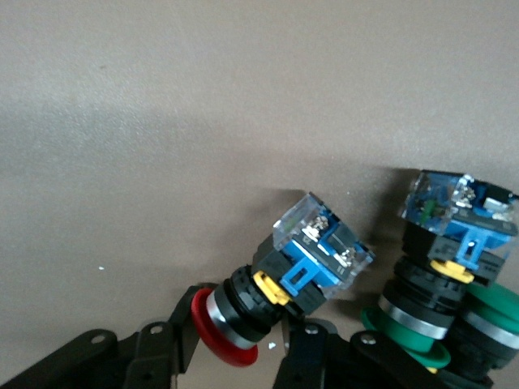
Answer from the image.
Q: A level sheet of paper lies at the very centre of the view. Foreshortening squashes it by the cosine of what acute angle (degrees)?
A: 8
